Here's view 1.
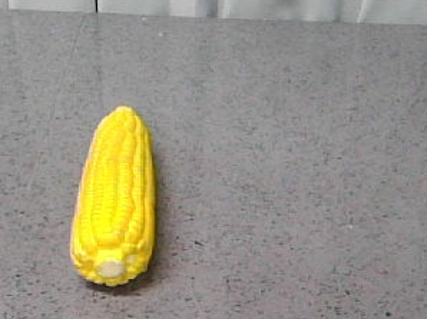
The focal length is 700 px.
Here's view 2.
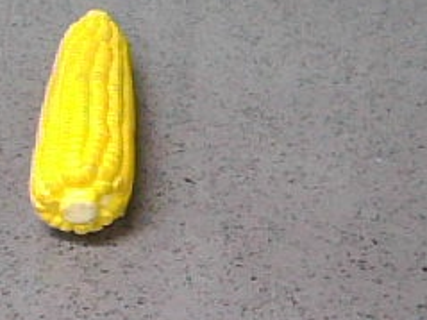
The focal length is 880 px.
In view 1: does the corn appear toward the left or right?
left
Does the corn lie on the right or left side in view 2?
left
